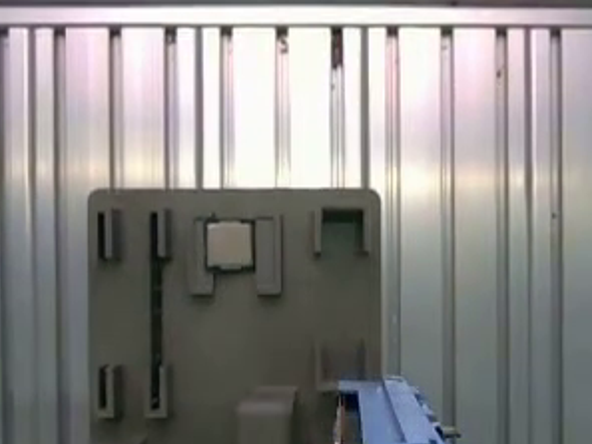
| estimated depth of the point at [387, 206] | 576 mm |
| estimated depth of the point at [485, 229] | 572 mm |
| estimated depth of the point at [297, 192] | 571 mm |
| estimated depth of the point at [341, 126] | 582 mm |
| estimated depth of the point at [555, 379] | 561 mm |
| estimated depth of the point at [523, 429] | 558 mm |
